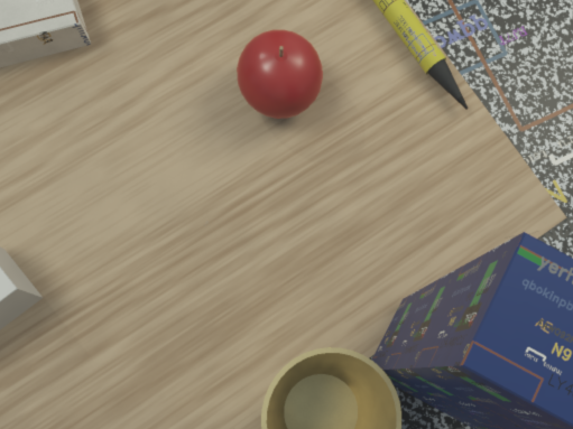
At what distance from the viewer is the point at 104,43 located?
49.4 cm

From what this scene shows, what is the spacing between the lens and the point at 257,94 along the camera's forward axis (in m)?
0.444

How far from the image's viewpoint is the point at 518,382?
0.227 meters

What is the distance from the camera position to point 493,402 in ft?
0.886

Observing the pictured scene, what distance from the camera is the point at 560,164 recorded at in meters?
0.485

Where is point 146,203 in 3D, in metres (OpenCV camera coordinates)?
(-0.098, -0.007, 0.466)

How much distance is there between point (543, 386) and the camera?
0.744 feet

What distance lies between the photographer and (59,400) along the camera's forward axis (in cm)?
43.1

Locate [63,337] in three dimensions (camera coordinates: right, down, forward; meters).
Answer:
(-0.149, 0.083, 0.441)

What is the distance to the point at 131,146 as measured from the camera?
47.6 cm

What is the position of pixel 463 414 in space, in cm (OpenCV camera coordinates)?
(10.8, 12.2, 38.3)

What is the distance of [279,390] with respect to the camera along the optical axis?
0.388m
